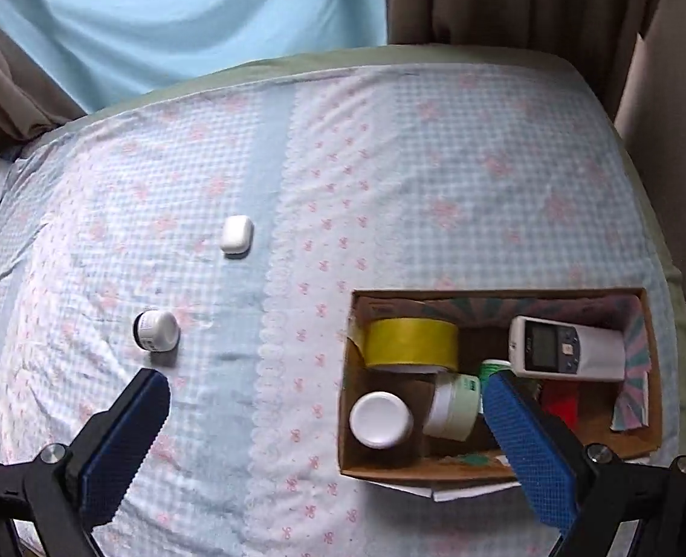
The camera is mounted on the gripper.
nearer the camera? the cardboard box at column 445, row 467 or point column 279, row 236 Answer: cardboard box at column 445, row 467
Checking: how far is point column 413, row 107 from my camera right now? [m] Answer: 0.569
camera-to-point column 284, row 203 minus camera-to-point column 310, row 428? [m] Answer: 0.129
